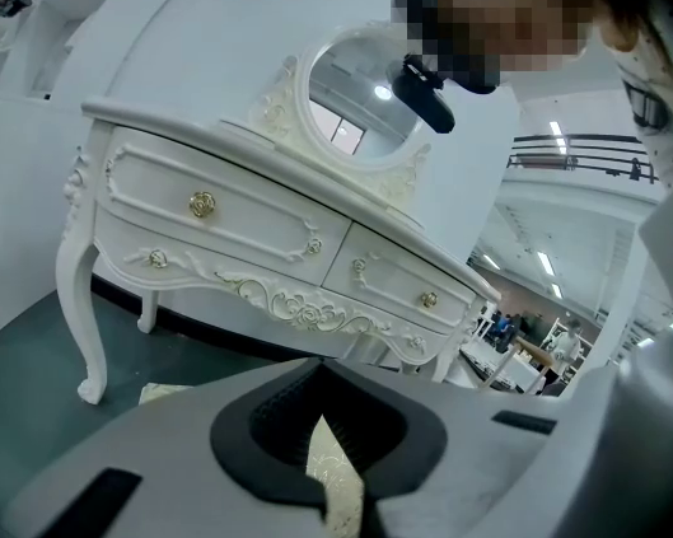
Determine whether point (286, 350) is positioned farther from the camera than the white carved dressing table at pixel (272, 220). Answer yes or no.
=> yes
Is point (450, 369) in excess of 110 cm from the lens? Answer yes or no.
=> no
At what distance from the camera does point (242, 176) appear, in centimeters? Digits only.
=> 21.0
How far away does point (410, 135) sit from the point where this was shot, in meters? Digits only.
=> 0.642
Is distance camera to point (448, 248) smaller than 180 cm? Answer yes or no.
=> yes
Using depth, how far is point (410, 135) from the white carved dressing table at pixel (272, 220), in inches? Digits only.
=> 28.0
